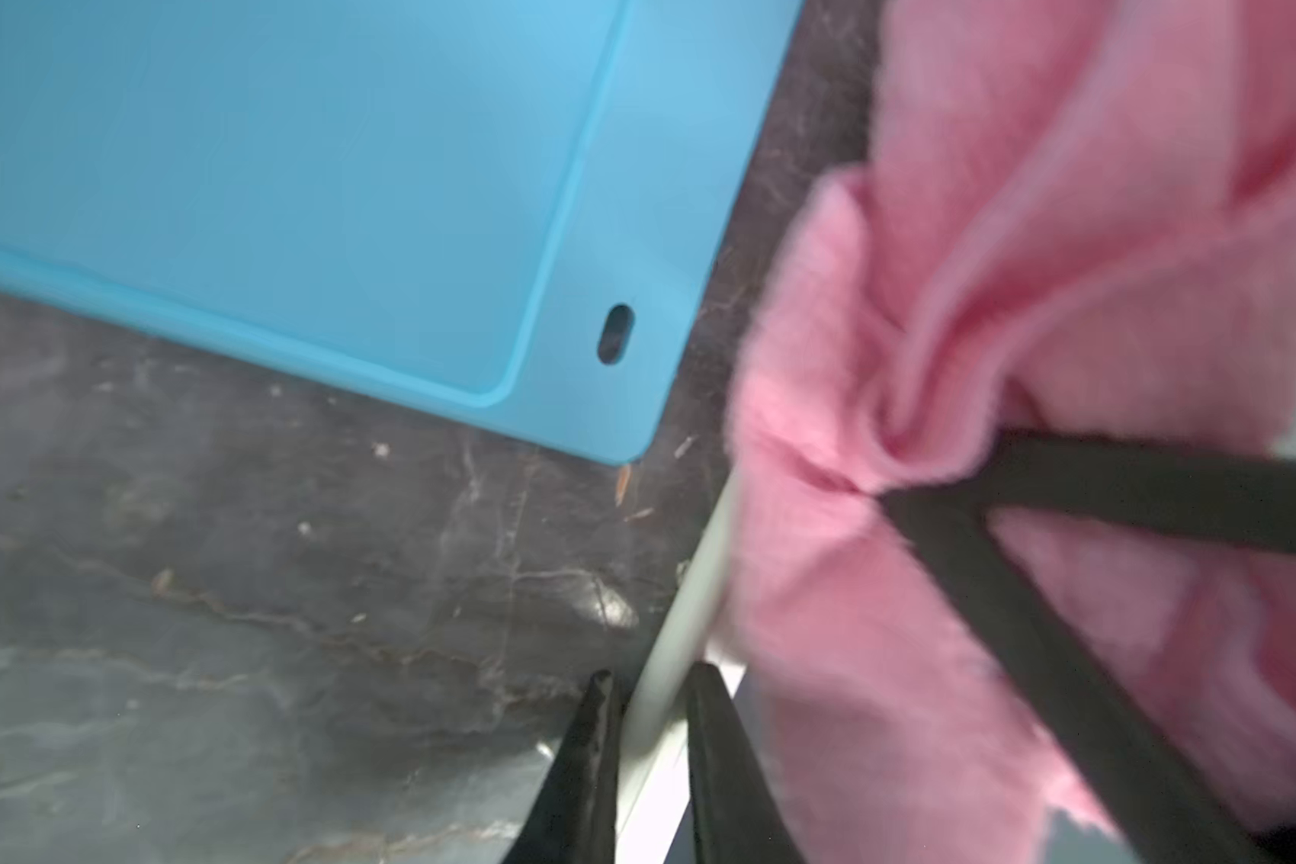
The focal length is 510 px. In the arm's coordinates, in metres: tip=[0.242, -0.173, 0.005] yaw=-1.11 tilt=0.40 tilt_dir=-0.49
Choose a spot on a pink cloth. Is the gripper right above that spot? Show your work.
Pink cloth: at (1144, 164)
Where the gripper would land: (643, 702)
Error right in the image ≈ 0.054 m
Error up in the image ≈ 0.084 m
Image right, in the arm's axes = (cos(yaw), sin(yaw)) = (cos(-1.11), sin(-1.11)) = (0.445, -0.896)
Image up, in the arm's axes = (-sin(yaw), cos(yaw)) = (0.896, 0.445)
Move = error right * image right + error up * image up = 0.054 * (0.445, -0.896) + 0.084 * (0.896, 0.445) = (0.099, -0.011) m
Goal = tip + move = (0.242, -0.173) + (0.099, -0.011) = (0.341, -0.184) m
Distance to move = sqrt(0.099^2 + (-0.011)^2) = 0.100 m
Lined up (within 0.02 m)? 0.100 >= 0.02, so no
